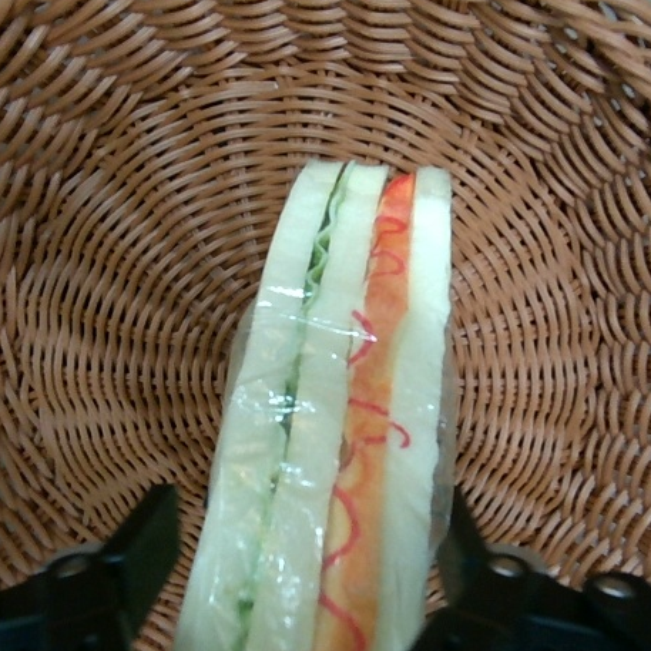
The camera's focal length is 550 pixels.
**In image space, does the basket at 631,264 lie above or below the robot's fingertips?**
above

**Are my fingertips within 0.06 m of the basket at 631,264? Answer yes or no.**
no

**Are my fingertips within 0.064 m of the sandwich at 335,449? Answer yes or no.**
yes

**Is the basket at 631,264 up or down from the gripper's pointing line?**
up

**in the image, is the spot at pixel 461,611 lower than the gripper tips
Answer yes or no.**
yes

